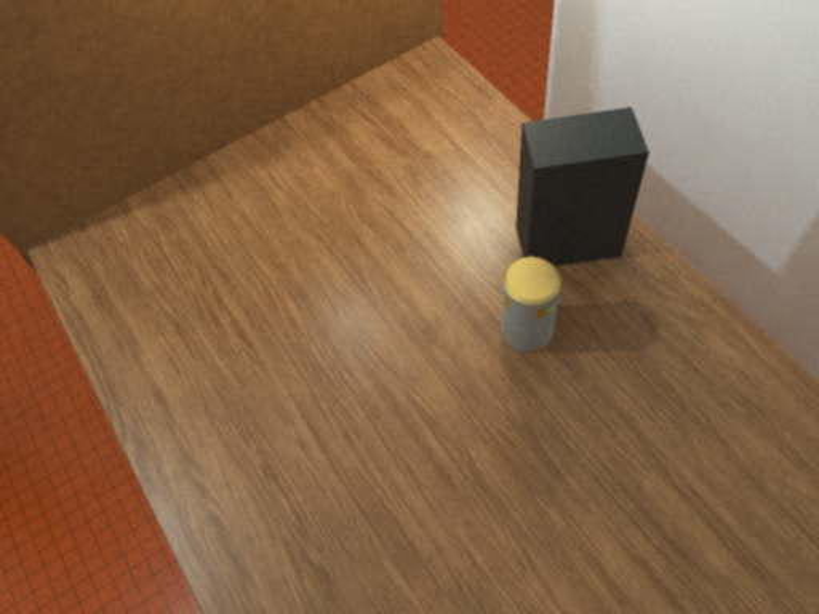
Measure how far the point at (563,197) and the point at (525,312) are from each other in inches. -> 5.8 inches
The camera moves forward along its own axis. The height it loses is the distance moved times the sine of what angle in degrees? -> 58°
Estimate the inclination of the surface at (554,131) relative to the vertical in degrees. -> 90°
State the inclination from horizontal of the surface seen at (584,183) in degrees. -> 90°
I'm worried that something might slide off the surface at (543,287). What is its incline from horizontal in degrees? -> 1°
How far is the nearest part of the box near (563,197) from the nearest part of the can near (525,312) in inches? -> 2.4 inches
